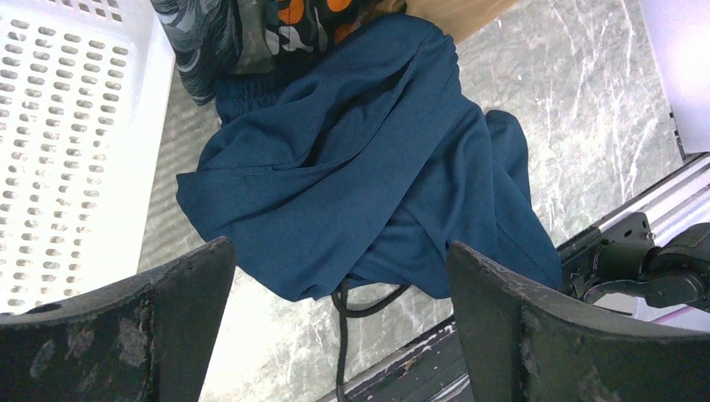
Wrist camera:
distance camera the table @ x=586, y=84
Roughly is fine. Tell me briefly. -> Seen from the camera, the table @ x=586, y=84 lies at a depth of 19 inches.
